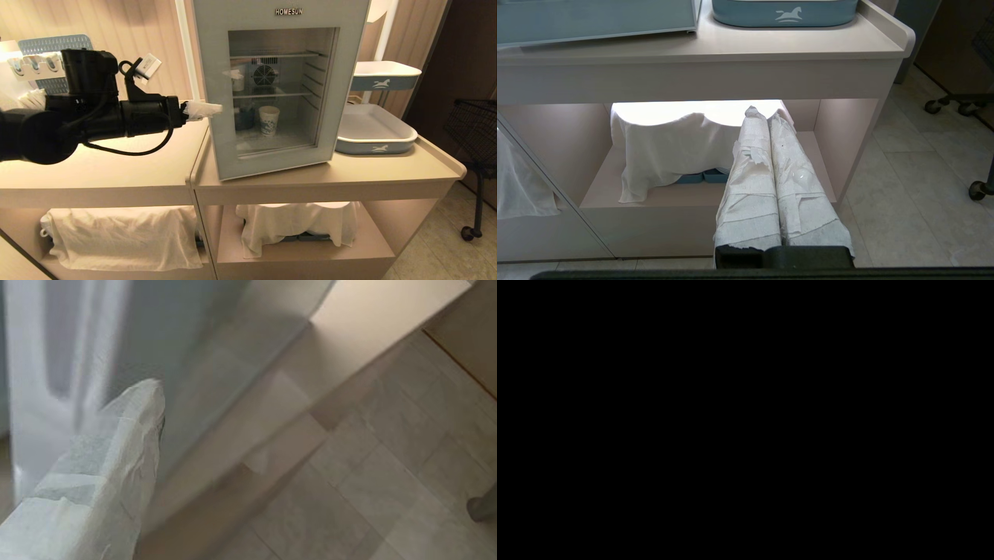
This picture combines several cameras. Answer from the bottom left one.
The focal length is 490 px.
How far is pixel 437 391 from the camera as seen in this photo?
1963mm

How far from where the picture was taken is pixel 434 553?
1547mm

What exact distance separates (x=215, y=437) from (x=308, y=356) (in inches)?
6.83

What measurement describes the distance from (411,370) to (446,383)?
0.181 metres

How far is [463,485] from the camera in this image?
1748mm

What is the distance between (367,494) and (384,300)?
1001 millimetres

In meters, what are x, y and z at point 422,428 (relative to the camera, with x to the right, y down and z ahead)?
(0.677, 0.033, 1.817)

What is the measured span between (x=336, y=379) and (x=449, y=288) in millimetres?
347

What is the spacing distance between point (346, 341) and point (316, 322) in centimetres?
4.4

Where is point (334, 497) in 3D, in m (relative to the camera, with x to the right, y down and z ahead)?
(0.276, 0.247, 1.521)

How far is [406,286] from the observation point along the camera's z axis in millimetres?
717

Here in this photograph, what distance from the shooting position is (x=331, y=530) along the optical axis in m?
1.460

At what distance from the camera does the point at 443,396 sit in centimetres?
196.4

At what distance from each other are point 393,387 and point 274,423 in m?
1.507

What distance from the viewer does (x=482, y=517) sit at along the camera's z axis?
5.478 ft

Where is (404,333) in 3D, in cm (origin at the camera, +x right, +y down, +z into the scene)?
(20.9, -11.6, 63.4)

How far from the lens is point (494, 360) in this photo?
75.62 inches

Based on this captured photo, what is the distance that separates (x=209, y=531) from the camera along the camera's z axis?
951 mm
